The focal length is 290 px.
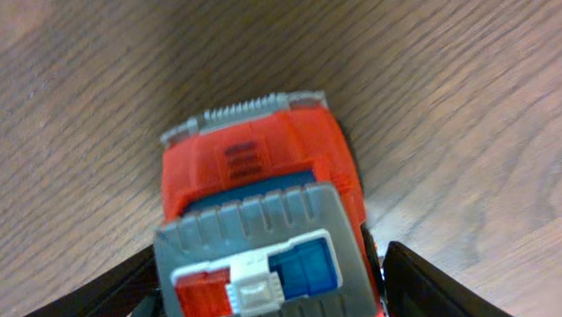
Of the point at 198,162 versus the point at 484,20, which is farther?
the point at 484,20

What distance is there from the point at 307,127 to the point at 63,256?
12.2 centimetres

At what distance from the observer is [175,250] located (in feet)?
0.222

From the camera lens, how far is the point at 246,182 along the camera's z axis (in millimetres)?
78

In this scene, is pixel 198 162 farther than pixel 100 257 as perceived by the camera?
No

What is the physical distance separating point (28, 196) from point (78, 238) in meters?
0.027

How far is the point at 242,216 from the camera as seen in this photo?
0.225ft

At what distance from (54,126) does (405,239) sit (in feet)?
0.504

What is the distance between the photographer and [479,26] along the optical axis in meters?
0.111

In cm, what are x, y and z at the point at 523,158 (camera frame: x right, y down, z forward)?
(10.0, 0.0, 12.0)

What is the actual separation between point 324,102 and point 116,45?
0.084m

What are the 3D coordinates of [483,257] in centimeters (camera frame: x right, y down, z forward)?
(8.8, 4.3, 12.7)

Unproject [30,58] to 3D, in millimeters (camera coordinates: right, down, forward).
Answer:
(-98, -39, 112)

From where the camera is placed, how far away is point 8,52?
112 millimetres

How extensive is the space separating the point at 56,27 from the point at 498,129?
0.590 feet

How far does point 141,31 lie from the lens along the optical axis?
0.363 feet

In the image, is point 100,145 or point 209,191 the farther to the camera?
point 100,145

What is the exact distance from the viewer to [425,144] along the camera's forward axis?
11.8 centimetres

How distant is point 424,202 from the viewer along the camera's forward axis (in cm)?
12.2

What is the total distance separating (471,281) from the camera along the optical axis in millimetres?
128
